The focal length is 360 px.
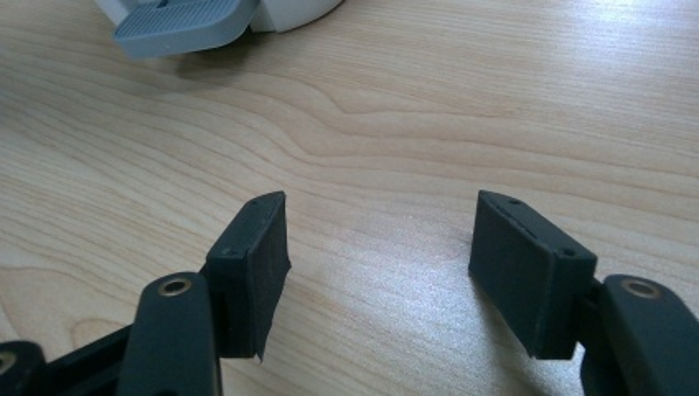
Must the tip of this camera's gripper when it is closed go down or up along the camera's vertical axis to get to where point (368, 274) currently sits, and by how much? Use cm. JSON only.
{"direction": "down", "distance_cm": 1.8}

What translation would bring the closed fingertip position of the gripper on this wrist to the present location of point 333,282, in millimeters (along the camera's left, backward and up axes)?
(14, -2, -21)

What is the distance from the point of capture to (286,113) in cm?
16.3

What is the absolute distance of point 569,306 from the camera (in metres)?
0.07

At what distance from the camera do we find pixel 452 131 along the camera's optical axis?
13.8 centimetres

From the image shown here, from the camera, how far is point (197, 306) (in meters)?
0.06

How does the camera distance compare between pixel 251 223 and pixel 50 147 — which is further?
pixel 50 147

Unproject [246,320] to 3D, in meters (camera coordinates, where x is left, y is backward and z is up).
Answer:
(0.020, -0.070, -0.024)

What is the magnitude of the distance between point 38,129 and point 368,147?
188mm

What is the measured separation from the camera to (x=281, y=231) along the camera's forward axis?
0.303 ft

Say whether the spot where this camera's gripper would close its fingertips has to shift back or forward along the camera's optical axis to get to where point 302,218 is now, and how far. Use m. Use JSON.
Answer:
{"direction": "forward", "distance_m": 0.018}

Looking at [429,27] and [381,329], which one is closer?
[381,329]

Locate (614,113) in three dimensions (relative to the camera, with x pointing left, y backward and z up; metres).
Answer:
(-0.095, -0.128, 0.030)

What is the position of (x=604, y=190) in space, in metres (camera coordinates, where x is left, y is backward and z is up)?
(-0.081, -0.113, 0.002)

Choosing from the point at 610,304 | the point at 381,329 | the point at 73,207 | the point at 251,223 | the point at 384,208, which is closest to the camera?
the point at 610,304

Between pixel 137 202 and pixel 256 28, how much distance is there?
0.11 metres

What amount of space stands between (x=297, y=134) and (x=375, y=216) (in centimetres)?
5.4

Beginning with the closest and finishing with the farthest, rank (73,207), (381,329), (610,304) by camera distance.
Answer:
(610,304) < (381,329) < (73,207)

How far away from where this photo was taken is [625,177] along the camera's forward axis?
4.50 inches

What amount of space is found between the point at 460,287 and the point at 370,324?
0.03 metres

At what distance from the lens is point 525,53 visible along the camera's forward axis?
0.15m

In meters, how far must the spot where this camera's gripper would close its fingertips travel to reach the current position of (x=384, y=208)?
0.01

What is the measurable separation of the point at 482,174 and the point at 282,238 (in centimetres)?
7.4

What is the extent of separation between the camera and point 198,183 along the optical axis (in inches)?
5.89

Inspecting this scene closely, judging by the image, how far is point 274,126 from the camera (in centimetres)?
15.9

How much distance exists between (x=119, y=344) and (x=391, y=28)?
0.17 metres
